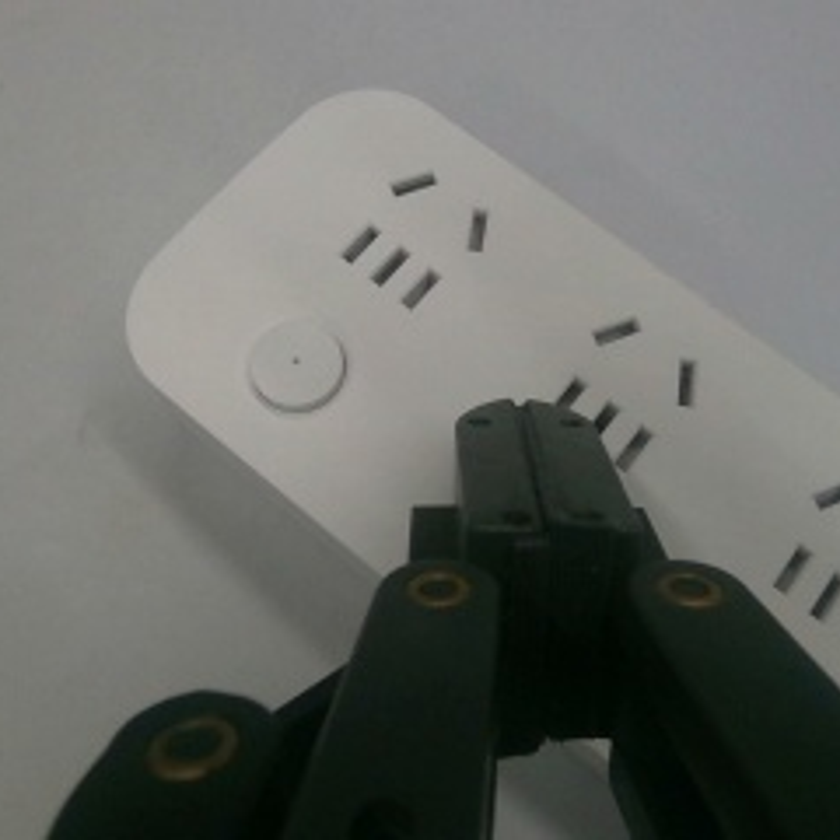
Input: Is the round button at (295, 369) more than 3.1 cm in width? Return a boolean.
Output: false
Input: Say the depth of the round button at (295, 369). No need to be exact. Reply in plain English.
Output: The round button at (295, 369) is at a depth of 12 cm.
